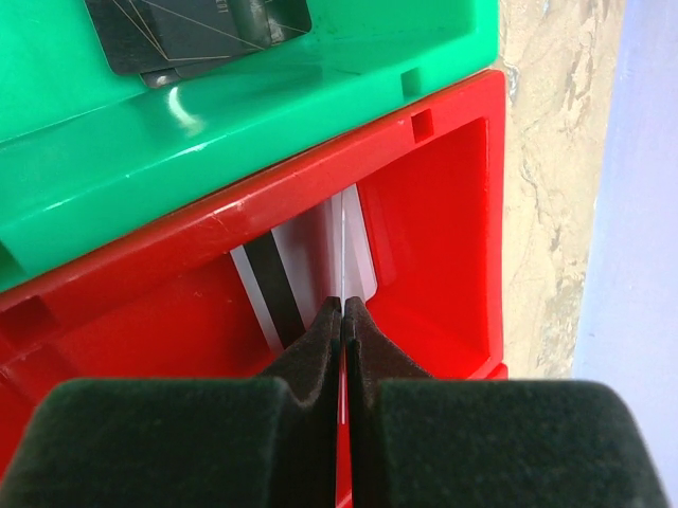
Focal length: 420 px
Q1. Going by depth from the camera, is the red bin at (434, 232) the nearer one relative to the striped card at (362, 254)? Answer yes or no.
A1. Yes

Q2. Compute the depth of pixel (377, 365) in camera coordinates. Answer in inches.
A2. The depth is 3.3 in.

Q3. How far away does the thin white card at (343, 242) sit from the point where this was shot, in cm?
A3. 18.8 cm, roughly.

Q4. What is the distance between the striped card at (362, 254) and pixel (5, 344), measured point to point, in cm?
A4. Roughly 14.8 cm in a straight line.

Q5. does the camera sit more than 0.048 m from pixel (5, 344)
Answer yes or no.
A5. Yes

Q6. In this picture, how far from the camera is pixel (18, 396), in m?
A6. Its depth is about 0.133 m.

